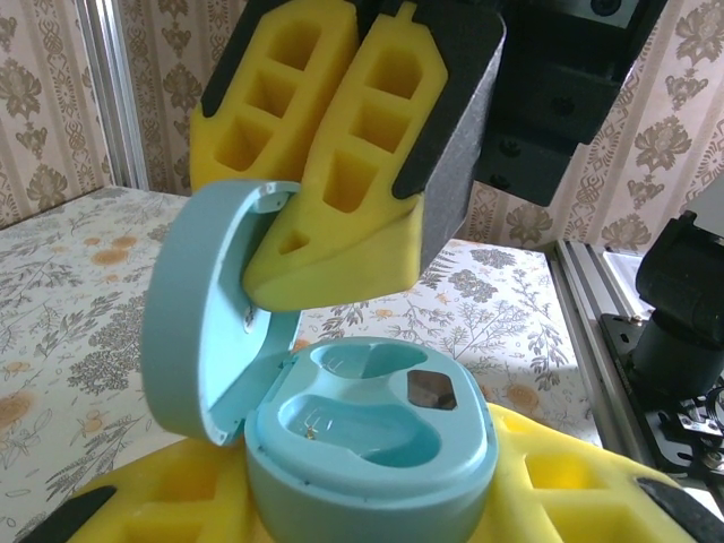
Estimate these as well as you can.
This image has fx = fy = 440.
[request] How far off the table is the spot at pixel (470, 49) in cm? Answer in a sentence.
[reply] It's 26.3 cm up.
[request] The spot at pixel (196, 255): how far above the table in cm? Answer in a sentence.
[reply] It's 23.8 cm up.
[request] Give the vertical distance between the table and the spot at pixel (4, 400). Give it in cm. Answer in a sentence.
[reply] It's 0.0 cm up.
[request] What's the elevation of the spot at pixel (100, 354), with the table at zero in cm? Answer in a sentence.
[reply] Its height is 0.0 cm.
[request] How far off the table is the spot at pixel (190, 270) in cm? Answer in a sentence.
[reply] Its height is 23.7 cm.
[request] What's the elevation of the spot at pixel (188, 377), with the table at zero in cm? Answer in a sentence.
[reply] It's 22.5 cm up.
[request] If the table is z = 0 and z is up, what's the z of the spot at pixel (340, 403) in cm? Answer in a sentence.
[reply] Its height is 21.1 cm.
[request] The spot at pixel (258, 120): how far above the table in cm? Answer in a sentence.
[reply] It's 24.7 cm up.
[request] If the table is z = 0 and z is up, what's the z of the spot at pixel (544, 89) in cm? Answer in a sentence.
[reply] Its height is 25.5 cm.
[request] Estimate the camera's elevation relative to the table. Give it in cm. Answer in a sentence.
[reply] The camera is at 26.6 cm.
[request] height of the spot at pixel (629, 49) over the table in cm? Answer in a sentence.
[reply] It's 26.6 cm up.
